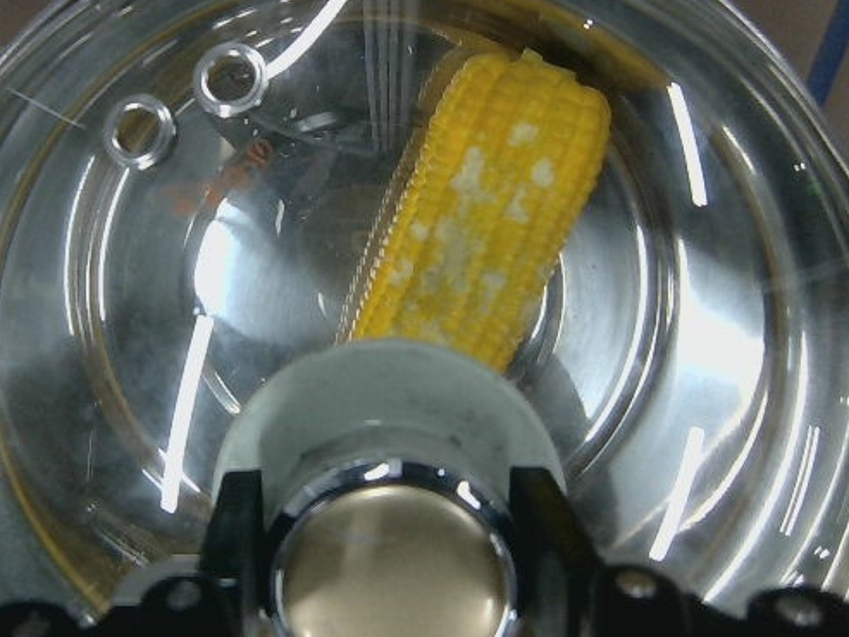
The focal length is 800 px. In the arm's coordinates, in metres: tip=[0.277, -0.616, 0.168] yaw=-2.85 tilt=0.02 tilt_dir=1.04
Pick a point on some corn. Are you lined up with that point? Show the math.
Corn: pixel (512, 150)
Going straight down, the gripper lands at: (384, 512)
Error right in the picture: about 0.038 m
Error up in the picture: about 0.069 m
Picture right, in the arm's axes = (cos(yaw), sin(yaw)) = (cos(-2.85), sin(-2.85)) = (-0.958, -0.287)
Picture up, in the arm's axes = (-sin(yaw), cos(yaw)) = (0.287, -0.958)
Move = error right * picture right + error up * picture up = 0.038 * (-0.958, -0.287) + 0.069 * (0.287, -0.958) = (-0.017, -0.077) m
New position = tip + move = (0.277, -0.616) + (-0.017, -0.077) = (0.260, -0.693) m
Distance to move = sqrt((-0.017)^2 + (-0.077)^2) = 0.079 m
Lined up (within 0.02 m)? 0.079 >= 0.02, so no
